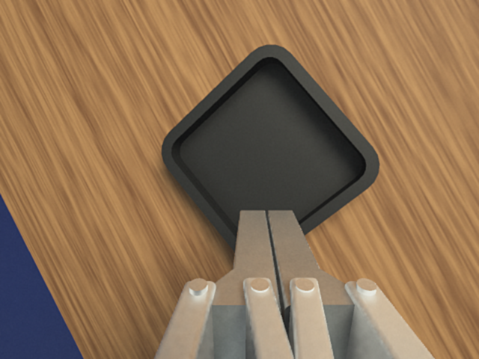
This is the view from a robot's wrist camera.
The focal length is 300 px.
**In image space from the wrist cam, does the gripper go up or down toward the tray at x=269, y=146?**
Up

**How far is the spot at pixel x=43, y=161 from the end effector fingertips?**
About 18.6 centimetres

**How would the gripper need to translate, in its own coordinates, for its tips to touch the spot at pixel x=65, y=110?**
Left: 13.4 centimetres, up: 3.5 centimetres, forward: 10.9 centimetres

**What's the planar correction from the current tool axis to the spot at pixel x=446, y=312?**
Right: 10.6 centimetres, down: 6.5 centimetres

**How far is the tray at x=269, y=146 laterally from where the fingertips are?**
Right: 0.7 centimetres

**How far does the hand have to reach forward to get level with the tray at x=269, y=146?**
About 6.9 centimetres

**Report the distance the spot at pixel x=446, y=312 lies ahead of the fingertips along the gripper's heading.**
About 2.6 centimetres

